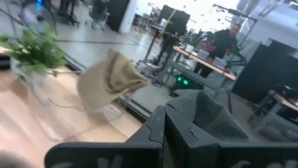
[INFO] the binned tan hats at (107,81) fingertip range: 0.404 m
